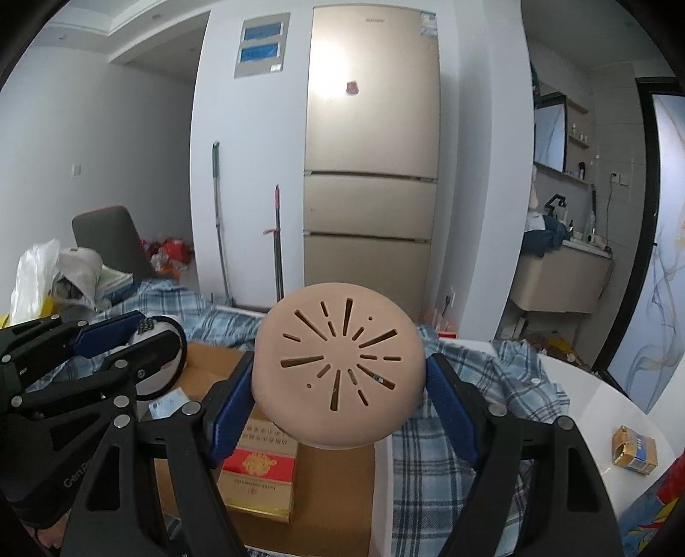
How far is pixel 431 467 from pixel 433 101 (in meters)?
1.087

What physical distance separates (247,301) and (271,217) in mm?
635

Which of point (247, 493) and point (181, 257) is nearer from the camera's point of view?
point (247, 493)

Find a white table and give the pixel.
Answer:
[600, 399]

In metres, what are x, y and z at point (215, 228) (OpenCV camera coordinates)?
(-0.839, -0.387, 1.585)

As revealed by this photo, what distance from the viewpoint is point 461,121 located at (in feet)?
3.827

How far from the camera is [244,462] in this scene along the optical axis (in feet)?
0.518

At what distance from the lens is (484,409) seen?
7.3cm

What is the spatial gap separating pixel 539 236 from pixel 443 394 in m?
1.295

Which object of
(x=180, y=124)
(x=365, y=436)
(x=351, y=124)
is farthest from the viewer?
(x=180, y=124)

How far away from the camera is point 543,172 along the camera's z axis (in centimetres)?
120.5

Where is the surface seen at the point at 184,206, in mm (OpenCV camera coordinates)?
(-2032, -1028, 2859)

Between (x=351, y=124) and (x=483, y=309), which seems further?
(x=483, y=309)

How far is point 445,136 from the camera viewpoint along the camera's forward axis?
127.1 centimetres

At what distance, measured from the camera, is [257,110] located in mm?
1269

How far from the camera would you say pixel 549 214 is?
1287 mm

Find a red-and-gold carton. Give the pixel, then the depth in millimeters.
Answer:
(261,467), 156 millimeters

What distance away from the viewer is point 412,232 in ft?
3.289

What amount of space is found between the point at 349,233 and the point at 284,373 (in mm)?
964
